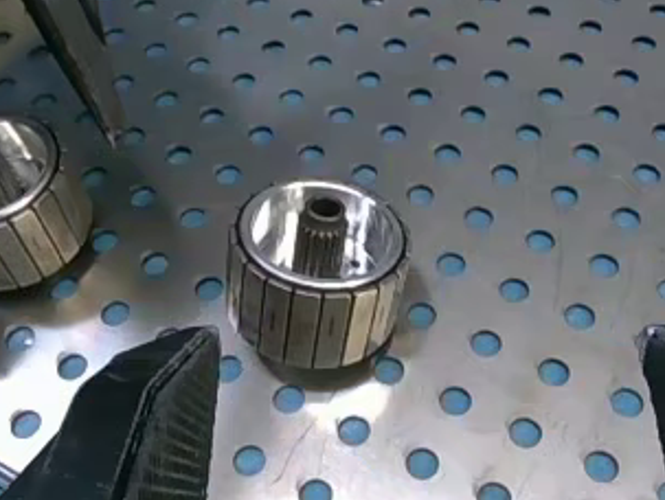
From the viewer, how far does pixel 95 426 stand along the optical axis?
7.6 cm

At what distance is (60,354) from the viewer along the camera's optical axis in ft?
0.619

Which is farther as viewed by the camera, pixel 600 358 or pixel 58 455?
pixel 600 358

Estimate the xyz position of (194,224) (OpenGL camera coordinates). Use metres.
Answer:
(-0.034, 0.006, -0.211)

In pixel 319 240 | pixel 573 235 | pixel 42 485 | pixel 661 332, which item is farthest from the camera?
pixel 573 235

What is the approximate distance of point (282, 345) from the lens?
0.171m

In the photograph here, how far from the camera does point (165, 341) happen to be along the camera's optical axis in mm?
98

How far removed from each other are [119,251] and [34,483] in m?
0.139

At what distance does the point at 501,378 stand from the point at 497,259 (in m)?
0.031

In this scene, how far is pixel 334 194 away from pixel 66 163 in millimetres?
63

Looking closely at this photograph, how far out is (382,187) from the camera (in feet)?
0.697

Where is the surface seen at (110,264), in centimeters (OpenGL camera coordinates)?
(-5.2, -0.4, -20.4)

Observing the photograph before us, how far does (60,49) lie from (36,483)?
5.14 inches

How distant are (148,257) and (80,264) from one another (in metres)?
0.016

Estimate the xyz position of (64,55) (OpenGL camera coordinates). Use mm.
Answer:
(-56, 41, -180)

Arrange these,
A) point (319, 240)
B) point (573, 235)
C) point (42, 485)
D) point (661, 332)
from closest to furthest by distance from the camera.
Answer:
1. point (42, 485)
2. point (661, 332)
3. point (319, 240)
4. point (573, 235)

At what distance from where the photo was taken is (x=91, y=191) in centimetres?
21.8

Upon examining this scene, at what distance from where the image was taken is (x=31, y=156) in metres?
0.188

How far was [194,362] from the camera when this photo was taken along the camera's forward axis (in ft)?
0.311

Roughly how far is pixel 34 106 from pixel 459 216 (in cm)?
12.3

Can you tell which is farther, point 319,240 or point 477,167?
point 477,167

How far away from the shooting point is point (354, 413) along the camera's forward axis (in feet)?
0.580
